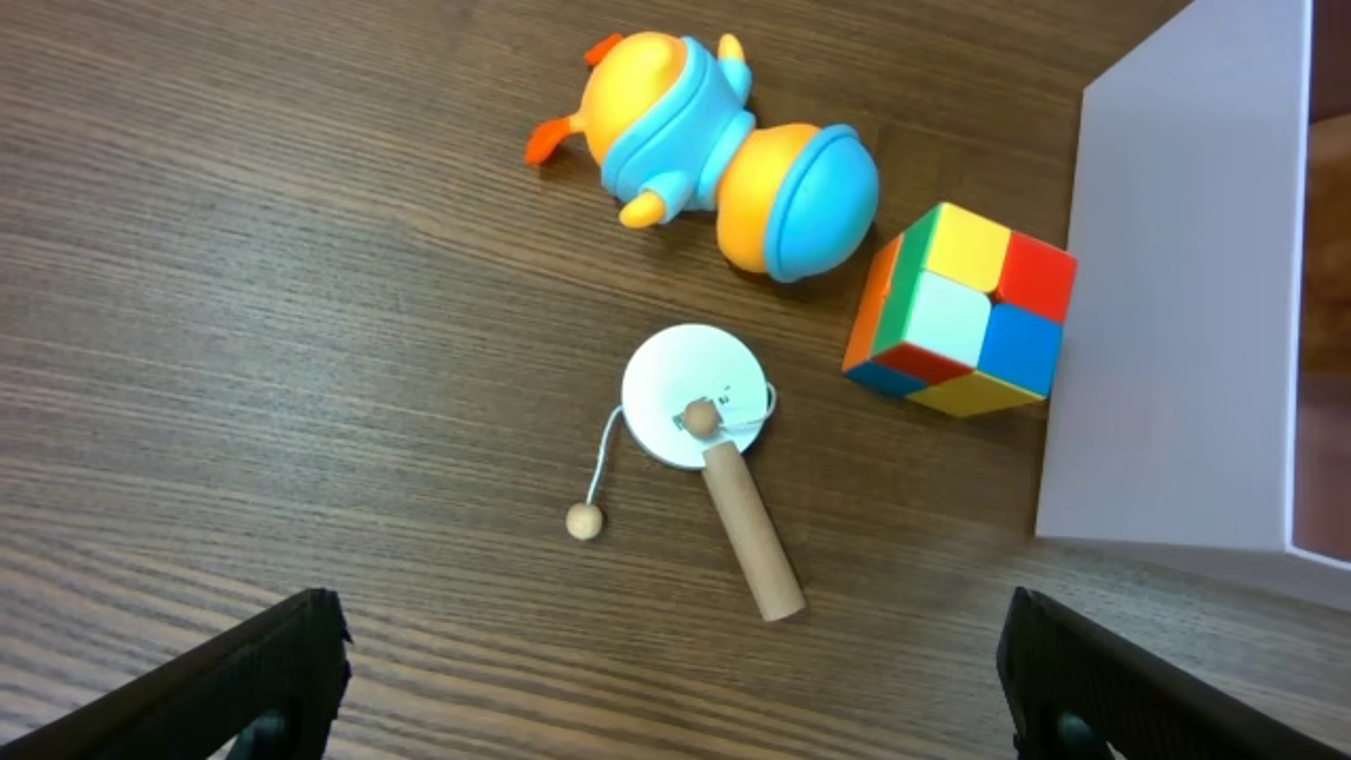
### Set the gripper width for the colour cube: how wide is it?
2.6in

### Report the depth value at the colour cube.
8.2in

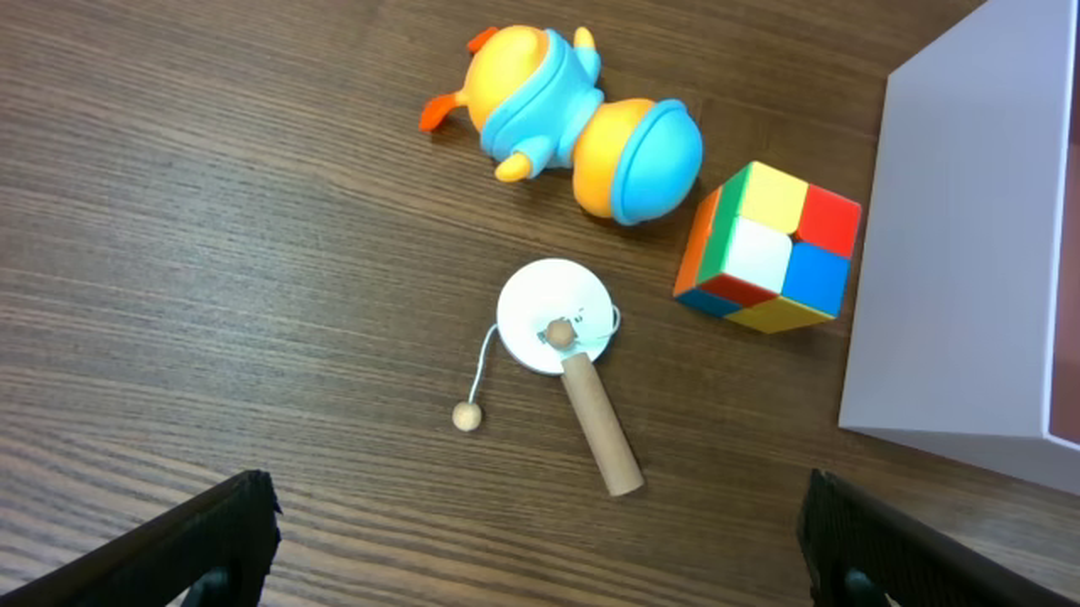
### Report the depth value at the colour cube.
8.2in

